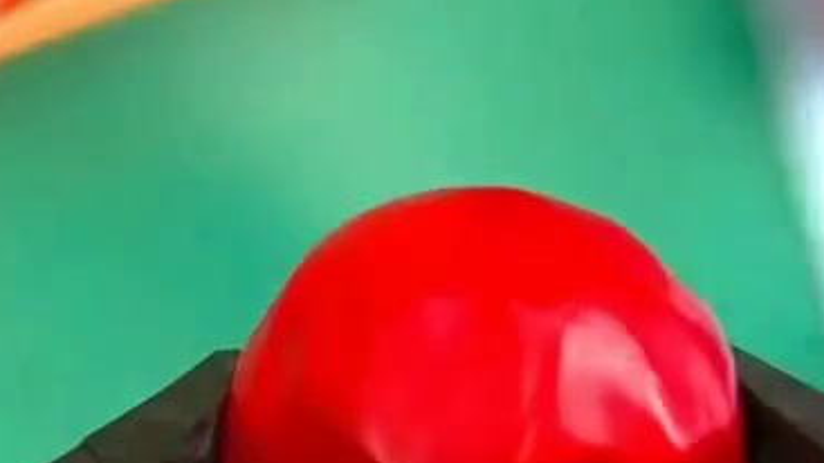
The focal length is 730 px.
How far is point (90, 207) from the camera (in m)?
0.209
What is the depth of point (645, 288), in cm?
7.8
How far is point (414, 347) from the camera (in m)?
0.073
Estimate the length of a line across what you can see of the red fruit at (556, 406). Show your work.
Real size ≈ 5.7 cm
Edge pixels: (226, 423), (735, 397)
Apparent size = √((735 - 226)² + (423 - 397)²) = 510 px
